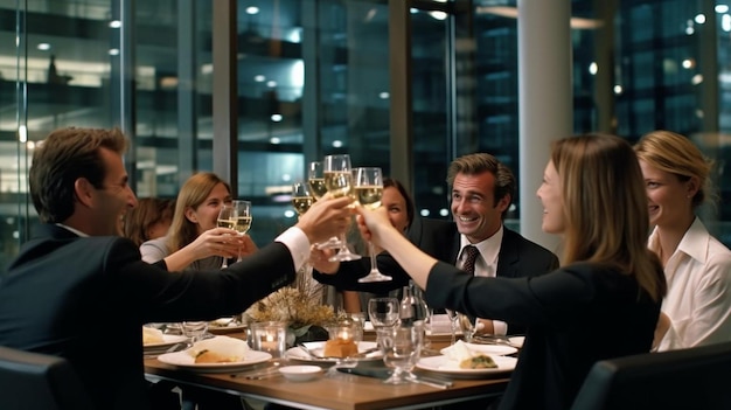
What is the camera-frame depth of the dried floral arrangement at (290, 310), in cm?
316.4
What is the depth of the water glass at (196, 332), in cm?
333.2
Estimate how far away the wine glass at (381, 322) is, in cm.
271.7
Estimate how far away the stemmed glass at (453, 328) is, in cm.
314.8
